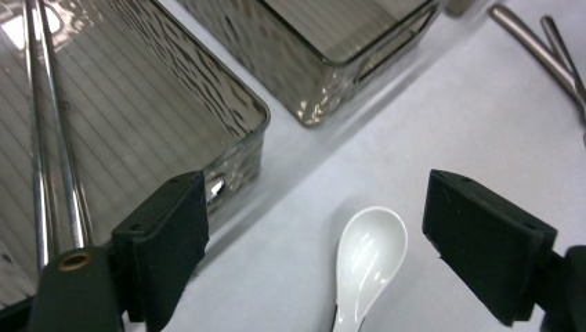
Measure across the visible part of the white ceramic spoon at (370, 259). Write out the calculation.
Physical size ≈ 6.6 cm
Endpoints: (369, 309), (373, 206)
Size in pixels = √((373 - 369)² + (309 - 206)²) = 103 px
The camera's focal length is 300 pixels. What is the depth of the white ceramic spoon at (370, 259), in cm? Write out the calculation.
Distance = focal length · physical size / size in pixels = 300 · 6.6 / 103 = 19.2 cm
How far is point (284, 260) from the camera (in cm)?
19.7
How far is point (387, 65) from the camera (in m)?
0.246
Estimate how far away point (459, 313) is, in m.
0.198
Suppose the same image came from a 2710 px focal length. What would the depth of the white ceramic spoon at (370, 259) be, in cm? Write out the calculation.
Distance = focal length · physical size / size in pixels = 2710 · 6.6 / 103 = 173.7 cm
